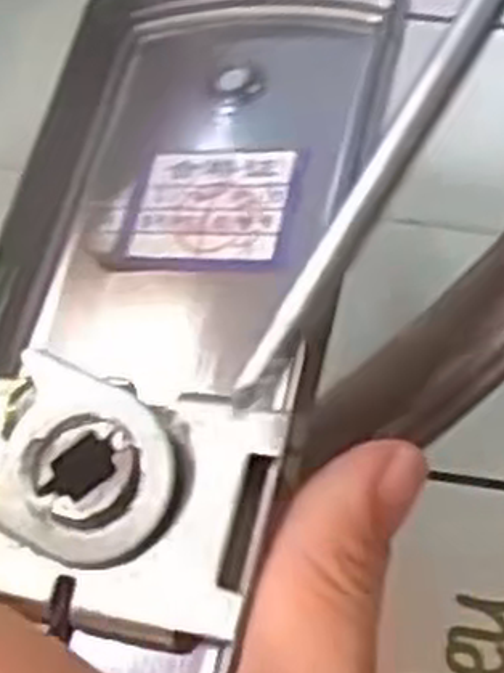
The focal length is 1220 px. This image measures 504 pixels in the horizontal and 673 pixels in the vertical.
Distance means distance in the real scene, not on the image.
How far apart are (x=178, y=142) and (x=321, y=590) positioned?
0.290 feet

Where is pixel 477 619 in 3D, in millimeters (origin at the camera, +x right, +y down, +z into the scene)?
(39, 49, 217)

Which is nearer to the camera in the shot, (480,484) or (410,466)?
(410,466)

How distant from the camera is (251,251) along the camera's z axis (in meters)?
0.20

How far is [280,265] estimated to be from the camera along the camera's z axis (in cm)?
19.3

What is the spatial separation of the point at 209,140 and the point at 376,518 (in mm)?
77

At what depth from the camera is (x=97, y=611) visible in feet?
0.56

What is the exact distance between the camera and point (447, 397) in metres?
0.21

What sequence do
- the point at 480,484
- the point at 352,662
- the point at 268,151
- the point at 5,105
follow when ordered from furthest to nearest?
the point at 5,105, the point at 480,484, the point at 268,151, the point at 352,662

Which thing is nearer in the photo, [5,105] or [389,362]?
[389,362]

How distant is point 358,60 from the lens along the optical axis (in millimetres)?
209

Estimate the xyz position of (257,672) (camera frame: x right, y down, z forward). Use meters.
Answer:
(0.001, 0.041, 0.151)

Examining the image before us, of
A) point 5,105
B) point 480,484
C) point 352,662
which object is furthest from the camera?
point 5,105

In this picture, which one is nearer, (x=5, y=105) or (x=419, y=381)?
(x=419, y=381)

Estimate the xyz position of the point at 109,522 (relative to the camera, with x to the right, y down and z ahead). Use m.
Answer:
(-0.020, 0.027, 0.173)

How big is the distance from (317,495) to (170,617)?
0.03m

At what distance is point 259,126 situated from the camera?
8.23 inches

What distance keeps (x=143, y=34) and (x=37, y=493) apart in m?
0.09

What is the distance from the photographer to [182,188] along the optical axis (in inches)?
8.19

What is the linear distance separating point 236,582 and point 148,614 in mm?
13

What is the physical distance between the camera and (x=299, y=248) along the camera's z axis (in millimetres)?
194

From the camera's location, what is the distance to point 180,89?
216 mm
